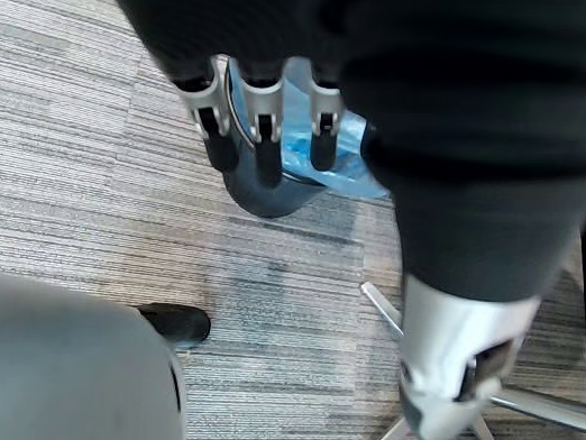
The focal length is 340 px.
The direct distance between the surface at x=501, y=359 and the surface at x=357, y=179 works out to 26.3 cm.
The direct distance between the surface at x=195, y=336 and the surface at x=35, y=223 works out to 28.2 cm.
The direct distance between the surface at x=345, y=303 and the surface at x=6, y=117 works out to 61.8 cm.
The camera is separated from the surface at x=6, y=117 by 52.7 cm.
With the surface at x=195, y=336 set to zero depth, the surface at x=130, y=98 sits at 8.6 cm.
